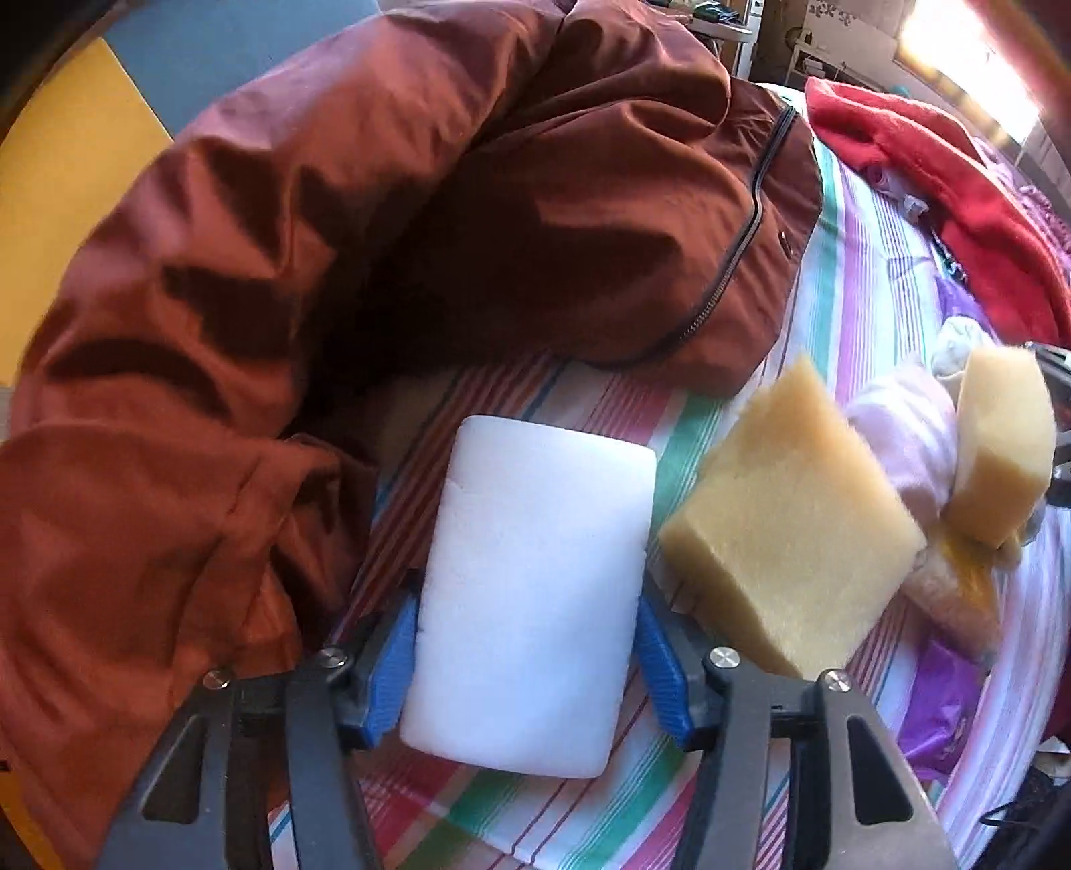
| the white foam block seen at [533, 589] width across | 55 mm |
